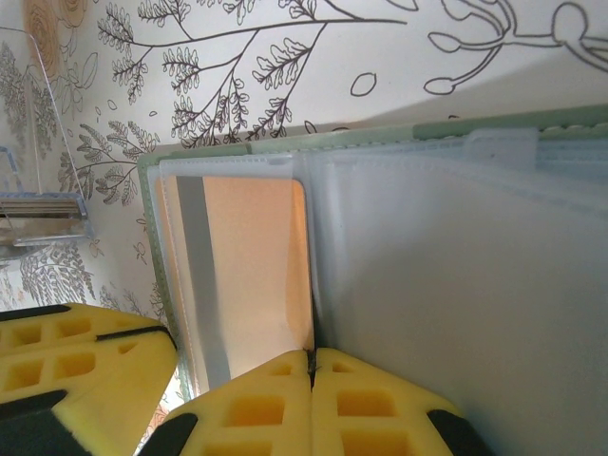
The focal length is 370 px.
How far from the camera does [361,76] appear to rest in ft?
0.25

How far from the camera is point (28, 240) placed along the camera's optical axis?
16.7 centimetres

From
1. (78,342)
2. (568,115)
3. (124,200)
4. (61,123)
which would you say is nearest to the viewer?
(568,115)

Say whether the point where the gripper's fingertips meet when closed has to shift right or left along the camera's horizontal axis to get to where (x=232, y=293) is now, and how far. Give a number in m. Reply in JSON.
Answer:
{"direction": "left", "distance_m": 0.024}

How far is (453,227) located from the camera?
0.07 meters

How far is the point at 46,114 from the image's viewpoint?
18.8 centimetres

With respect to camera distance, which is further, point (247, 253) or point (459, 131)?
point (247, 253)

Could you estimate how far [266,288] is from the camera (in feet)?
0.33

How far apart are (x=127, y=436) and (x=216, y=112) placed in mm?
101

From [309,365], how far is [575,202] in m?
0.06

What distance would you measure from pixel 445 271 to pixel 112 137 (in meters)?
0.14

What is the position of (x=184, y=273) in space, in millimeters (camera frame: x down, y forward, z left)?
(16, 131, 43)

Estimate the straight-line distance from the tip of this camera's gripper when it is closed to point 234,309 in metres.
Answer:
0.03

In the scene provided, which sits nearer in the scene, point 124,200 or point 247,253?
point 247,253

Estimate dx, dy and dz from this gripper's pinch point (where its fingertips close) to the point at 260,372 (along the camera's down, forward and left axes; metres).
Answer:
(-0.005, -0.015, 0.011)

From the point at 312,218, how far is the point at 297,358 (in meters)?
0.03

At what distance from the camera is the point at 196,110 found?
112 mm

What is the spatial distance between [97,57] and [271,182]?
4.10 inches

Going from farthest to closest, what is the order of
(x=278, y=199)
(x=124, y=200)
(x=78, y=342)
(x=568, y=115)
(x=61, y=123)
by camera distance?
(x=61, y=123)
(x=124, y=200)
(x=78, y=342)
(x=278, y=199)
(x=568, y=115)

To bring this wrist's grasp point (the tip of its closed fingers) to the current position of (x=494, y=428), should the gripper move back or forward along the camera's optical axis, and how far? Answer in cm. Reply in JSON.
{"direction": "back", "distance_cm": 2.4}

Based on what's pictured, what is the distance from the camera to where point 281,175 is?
8.9 cm

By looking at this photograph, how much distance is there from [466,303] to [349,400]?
0.095 feet

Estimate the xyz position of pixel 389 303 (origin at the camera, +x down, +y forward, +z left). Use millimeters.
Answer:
(16, 78, -18)

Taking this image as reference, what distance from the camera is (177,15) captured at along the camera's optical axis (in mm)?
108

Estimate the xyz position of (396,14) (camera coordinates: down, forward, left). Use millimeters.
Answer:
(-40, 69, -17)

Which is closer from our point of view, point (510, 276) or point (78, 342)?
point (510, 276)

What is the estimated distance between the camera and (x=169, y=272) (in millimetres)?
140
